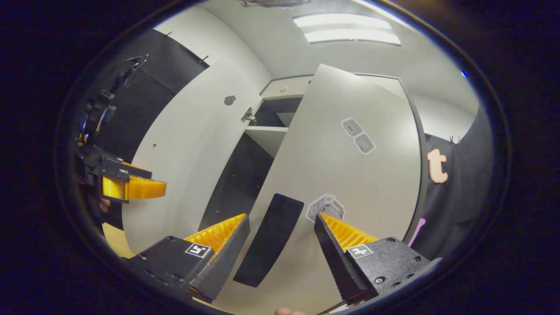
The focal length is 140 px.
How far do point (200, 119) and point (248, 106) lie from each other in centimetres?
18.7

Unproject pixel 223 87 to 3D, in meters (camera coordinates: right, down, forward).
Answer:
(-0.172, -0.250, 0.338)

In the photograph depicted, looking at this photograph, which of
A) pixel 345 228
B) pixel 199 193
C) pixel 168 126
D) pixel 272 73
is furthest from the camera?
pixel 272 73

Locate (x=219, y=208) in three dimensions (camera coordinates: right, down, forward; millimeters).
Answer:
(-209, 181, 418)

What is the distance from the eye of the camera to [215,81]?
30.6 centimetres

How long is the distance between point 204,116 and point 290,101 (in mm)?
284

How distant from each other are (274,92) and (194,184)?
44.3 cm

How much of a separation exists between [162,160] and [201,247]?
296 mm

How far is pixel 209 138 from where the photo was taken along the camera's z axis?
349 mm

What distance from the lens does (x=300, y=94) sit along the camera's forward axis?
0.39 metres

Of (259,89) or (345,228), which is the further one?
(259,89)

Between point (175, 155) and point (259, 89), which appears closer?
point (175, 155)

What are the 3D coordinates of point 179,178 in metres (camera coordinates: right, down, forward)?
(-0.261, 0.051, 0.286)

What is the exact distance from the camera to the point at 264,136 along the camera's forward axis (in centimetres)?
44.6

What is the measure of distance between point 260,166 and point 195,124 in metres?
0.34

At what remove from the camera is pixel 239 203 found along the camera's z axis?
1.652 feet

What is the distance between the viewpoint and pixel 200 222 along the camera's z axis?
0.35 m

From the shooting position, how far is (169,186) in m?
0.26

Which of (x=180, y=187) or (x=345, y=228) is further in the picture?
(x=180, y=187)

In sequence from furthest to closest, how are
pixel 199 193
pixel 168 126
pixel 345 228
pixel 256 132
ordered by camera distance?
pixel 256 132
pixel 199 193
pixel 168 126
pixel 345 228

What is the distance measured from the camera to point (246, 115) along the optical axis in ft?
1.46

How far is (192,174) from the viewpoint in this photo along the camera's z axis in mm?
321

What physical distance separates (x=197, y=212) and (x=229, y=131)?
29.9 cm
